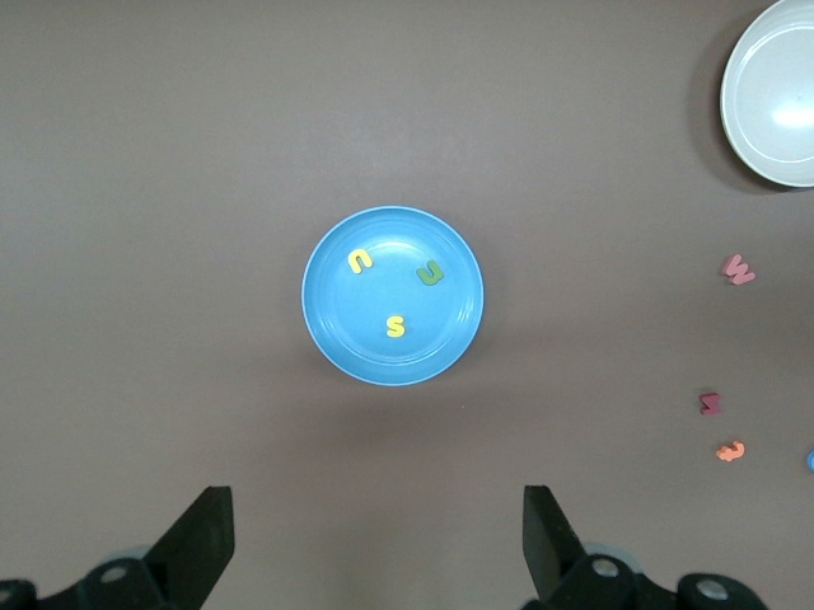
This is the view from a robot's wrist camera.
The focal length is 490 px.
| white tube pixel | can't see any white tube |
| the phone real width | not in frame |
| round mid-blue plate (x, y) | (335, 334) |
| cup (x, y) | cup not found |
